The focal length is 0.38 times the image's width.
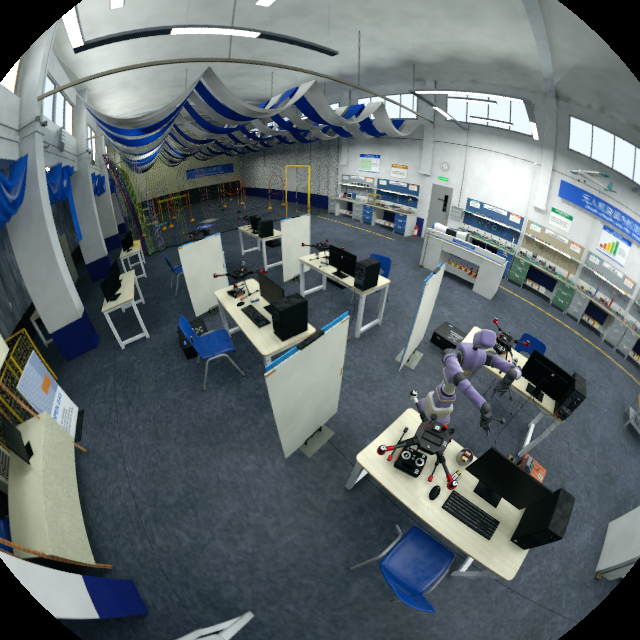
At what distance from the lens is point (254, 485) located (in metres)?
1.67

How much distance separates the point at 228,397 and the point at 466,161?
8409 millimetres

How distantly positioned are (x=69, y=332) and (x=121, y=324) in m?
1.09

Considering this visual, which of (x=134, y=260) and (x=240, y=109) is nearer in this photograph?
(x=240, y=109)

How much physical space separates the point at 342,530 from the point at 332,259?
305.4cm

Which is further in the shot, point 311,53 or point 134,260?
point 134,260

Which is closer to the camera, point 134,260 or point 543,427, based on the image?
point 543,427

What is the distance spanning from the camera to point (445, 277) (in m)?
5.08

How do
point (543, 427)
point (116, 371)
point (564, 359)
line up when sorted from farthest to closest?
point (564, 359)
point (116, 371)
point (543, 427)

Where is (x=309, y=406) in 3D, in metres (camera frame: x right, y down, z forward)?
(-0.078, 0.646, 1.714)

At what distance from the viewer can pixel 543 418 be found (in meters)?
1.98

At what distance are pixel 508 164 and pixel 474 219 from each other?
2.17 meters

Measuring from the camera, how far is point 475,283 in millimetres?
4520

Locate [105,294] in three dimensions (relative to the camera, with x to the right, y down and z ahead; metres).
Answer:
(-3.016, -0.359, 2.414)

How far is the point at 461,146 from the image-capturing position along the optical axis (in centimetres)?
511.3

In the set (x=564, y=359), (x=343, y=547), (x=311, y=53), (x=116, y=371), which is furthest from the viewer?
(x=311, y=53)

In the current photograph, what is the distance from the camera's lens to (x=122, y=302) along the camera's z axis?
2.59m

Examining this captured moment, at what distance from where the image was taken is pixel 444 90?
2420 millimetres

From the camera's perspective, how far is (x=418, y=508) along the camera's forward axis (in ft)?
3.16

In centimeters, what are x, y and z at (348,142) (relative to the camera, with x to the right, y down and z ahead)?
(120.8, -752.5, 820.8)

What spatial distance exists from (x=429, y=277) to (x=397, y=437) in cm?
152.4

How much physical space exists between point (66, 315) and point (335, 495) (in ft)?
14.57

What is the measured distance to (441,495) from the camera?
39.55 inches
